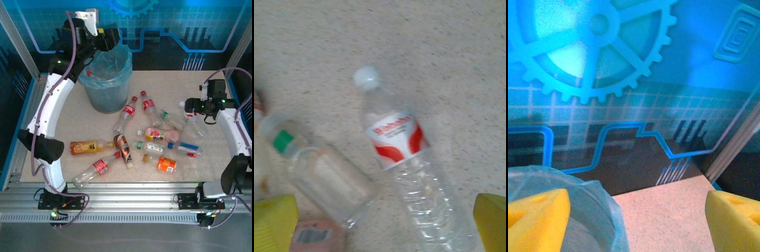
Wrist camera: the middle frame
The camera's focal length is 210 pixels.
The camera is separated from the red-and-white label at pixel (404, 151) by twenty-one centimetres.
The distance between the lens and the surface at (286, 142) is twenty-four centimetres.
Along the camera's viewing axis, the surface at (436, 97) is twenty-eight centimetres out.
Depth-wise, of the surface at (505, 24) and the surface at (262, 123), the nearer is the surface at (262, 123).
